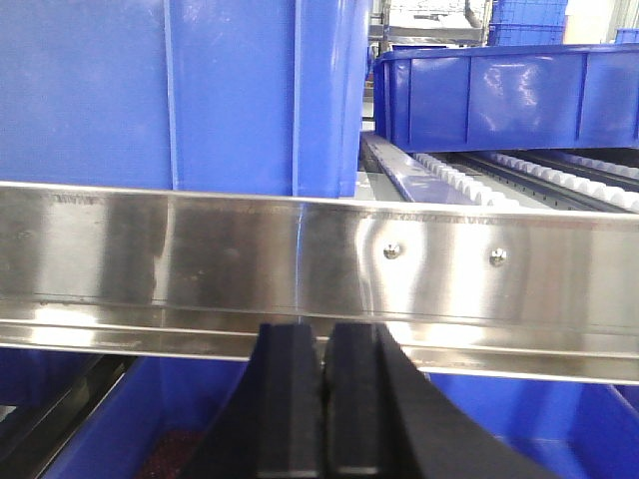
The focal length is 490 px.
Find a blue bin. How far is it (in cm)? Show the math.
Pixel: (555, 95)
Endpoints: (505, 46), (508, 148)
Size in the image = sqrt((508 - 505)^2 + (148 - 46)^2) = 102 px
Physical size: about 17.4 cm
Depth = focal length * physical size / size in the image = 490 * 17.4 / 102 = 83.6 cm
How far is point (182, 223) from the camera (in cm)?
26.7
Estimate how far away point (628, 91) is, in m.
0.809
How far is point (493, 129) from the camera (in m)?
0.883
